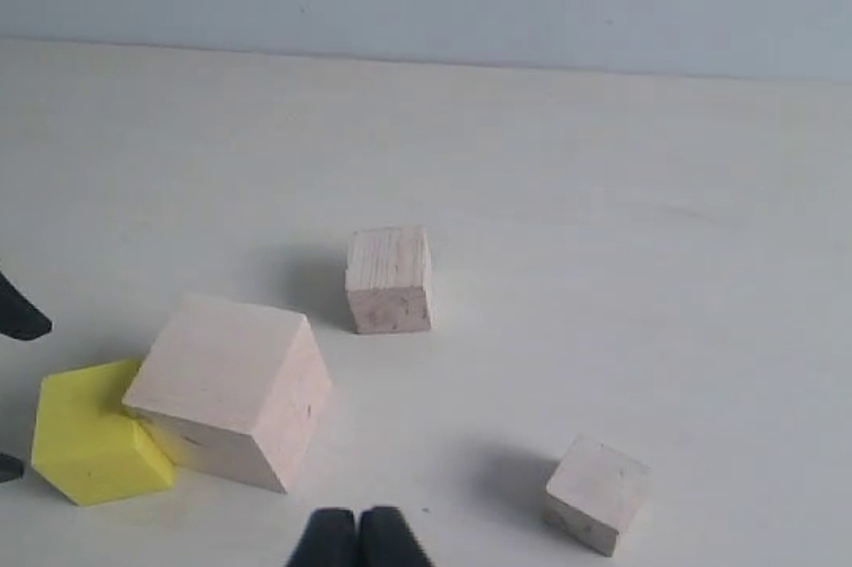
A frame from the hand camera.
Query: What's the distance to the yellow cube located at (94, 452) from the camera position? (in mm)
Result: 434 millimetres.
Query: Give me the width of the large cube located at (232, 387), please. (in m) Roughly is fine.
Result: 0.11 metres.
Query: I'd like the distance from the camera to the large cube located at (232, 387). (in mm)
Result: 416 millimetres.
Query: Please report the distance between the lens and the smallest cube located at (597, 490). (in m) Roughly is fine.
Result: 0.39 metres.
